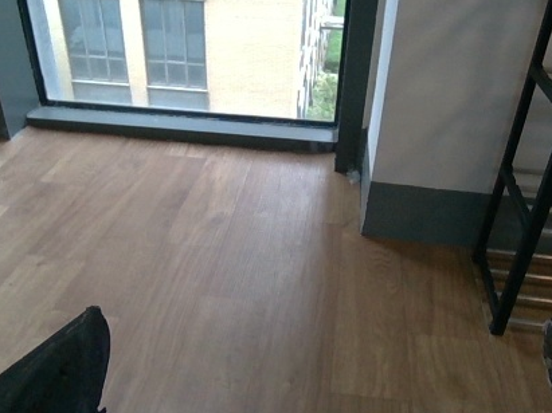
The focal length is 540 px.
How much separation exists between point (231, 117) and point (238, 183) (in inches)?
13.52

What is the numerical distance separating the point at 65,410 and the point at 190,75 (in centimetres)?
146.9

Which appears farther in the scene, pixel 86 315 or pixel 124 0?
pixel 124 0

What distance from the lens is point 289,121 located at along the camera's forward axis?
1434 mm

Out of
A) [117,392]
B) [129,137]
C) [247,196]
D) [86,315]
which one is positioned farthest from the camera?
[129,137]

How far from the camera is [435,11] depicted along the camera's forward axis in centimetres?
76.9

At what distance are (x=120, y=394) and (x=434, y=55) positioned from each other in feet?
2.177

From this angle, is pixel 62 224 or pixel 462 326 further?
pixel 62 224

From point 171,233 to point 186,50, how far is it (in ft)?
2.101

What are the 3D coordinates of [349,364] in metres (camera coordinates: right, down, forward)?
(0.104, 0.222, 0.752)

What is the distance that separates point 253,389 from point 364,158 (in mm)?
597

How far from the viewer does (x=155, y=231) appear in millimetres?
1029

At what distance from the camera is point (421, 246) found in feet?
3.203

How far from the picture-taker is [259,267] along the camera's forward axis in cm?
93.3

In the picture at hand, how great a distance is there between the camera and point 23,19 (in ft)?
4.560

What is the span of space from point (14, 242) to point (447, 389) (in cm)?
79.9

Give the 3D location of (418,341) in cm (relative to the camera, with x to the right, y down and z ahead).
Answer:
(21.0, 19.9, 78.7)

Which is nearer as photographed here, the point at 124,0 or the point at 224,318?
the point at 224,318

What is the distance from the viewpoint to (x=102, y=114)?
1.486m

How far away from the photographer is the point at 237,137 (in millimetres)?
1369

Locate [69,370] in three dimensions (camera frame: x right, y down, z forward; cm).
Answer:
(-3.2, 2.5, 8.2)

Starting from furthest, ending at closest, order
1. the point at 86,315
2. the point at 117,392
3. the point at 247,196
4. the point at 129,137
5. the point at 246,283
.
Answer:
the point at 129,137 > the point at 247,196 > the point at 246,283 > the point at 117,392 > the point at 86,315

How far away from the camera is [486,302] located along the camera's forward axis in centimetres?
85.0
